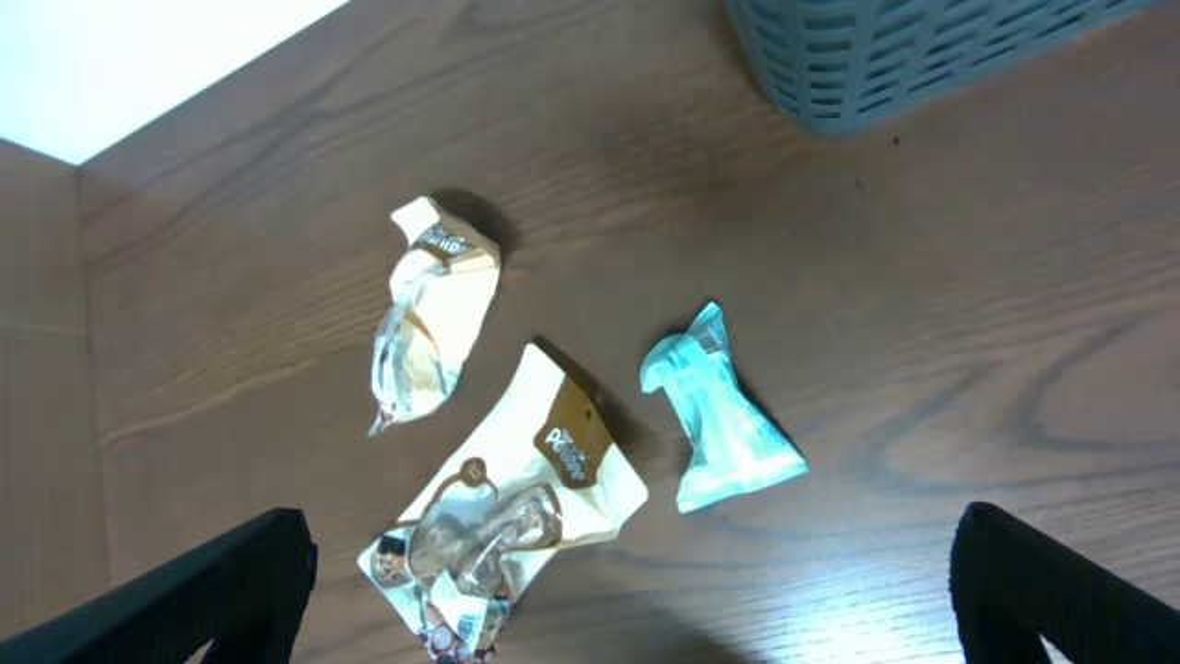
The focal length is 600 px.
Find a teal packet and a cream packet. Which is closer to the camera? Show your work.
Teal packet: at (747, 458), depth ≈ 38.0 cm
Cream packet: at (445, 277), depth ≈ 46.6 cm
Depths: 38.0 < 46.6
Closer to the camera: teal packet
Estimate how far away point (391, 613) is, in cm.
48.3
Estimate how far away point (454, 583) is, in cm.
41.2
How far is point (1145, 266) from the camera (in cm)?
35.6
